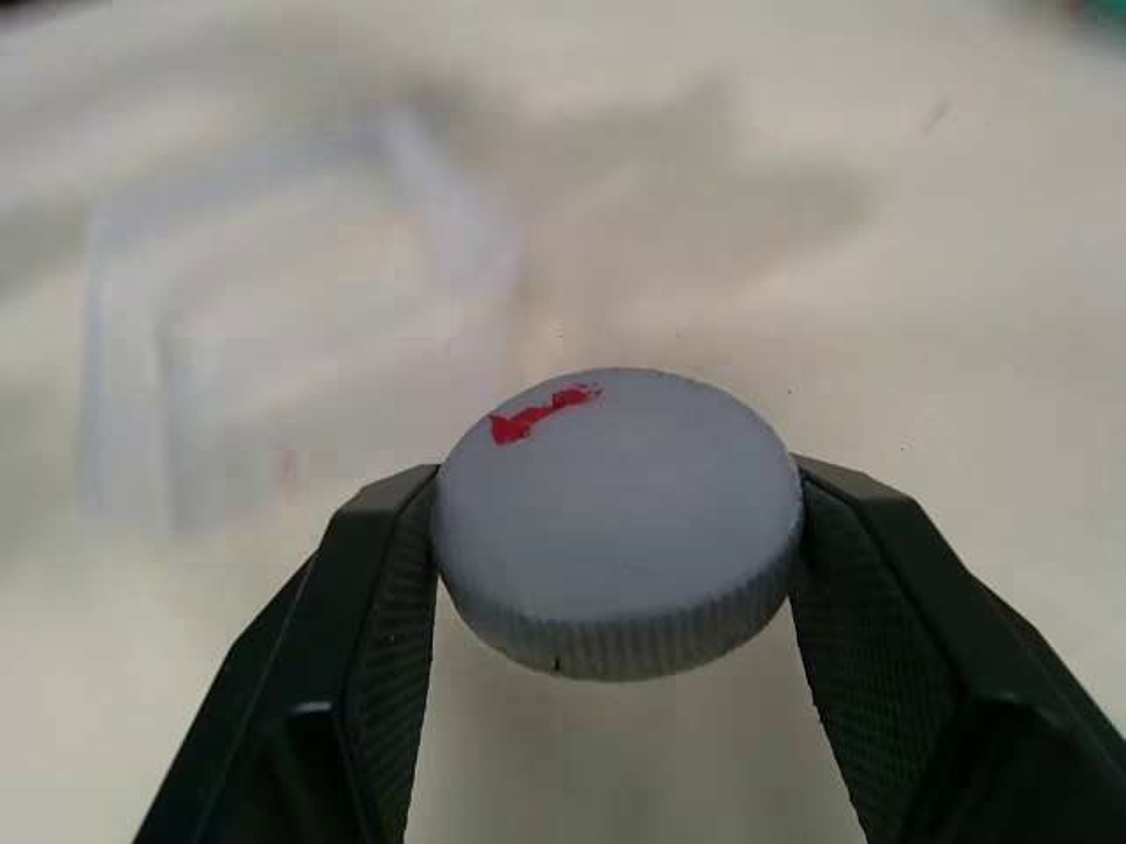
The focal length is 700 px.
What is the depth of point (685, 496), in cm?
8.2
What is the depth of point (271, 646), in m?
0.065
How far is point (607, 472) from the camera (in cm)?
8.7
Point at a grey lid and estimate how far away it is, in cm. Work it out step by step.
Location: (616, 540)
Edges: (431, 524), (801, 524)
Size in pixels = 801 - 431 = 370 px
Real size ~ 4.4 cm
Depth = focal length * real size / size in pixels = 700 * 4.4 / 370 = 8.3 cm
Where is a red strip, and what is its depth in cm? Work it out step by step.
Location: (511, 429)
Edges: (493, 432), (600, 393)
Size in pixels = sqrt((600 - 493)**2 + (432 - 393)**2) = 114 px
Real size ~ 1.6 cm
Depth = focal length * real size / size in pixels = 700 * 1.6 / 114 = 9.8 cm
